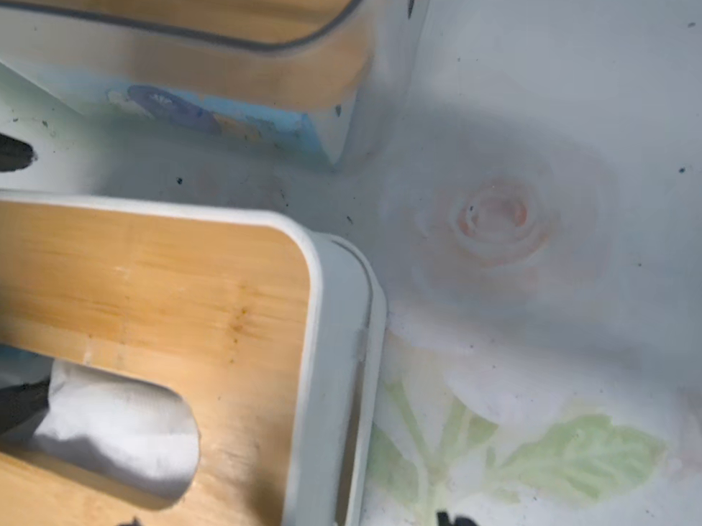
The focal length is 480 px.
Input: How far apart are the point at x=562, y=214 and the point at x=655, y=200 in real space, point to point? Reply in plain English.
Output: The distance separating the point at x=562, y=214 and the point at x=655, y=200 is roughly 1.3 inches.
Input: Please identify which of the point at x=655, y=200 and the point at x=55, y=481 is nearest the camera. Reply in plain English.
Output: Weighing the point at x=655, y=200 against the point at x=55, y=481 for camera distance, the nearer is the point at x=55, y=481.
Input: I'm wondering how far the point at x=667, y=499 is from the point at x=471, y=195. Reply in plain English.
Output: The point at x=471, y=195 and the point at x=667, y=499 are 5.1 inches apart.
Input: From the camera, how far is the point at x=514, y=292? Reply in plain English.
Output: In camera coordinates, the point at x=514, y=292 has a depth of 8.5 inches.
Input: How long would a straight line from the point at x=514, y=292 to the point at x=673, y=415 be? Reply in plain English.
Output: The vector from the point at x=514, y=292 to the point at x=673, y=415 has a length of 2.7 inches.
